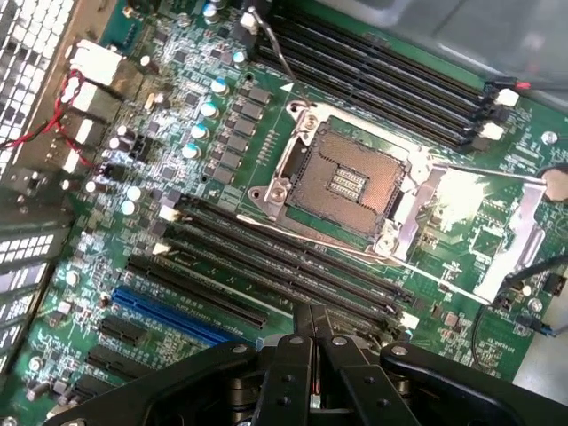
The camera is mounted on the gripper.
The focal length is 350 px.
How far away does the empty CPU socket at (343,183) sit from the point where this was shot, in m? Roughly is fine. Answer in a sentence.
The distance from the camera to the empty CPU socket at (343,183) is 0.21 m.
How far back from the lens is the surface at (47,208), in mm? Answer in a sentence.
The z-distance from the camera to the surface at (47,208) is 203 mm.
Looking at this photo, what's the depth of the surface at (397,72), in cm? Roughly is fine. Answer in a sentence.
The estimated depth of the surface at (397,72) from the camera is 20 cm.
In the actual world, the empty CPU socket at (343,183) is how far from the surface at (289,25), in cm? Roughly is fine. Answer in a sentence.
Measured in 3D, the distance from the empty CPU socket at (343,183) to the surface at (289,25) is 10 cm.
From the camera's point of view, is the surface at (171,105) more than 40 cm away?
Nope.
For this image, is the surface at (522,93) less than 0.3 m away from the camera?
Yep.
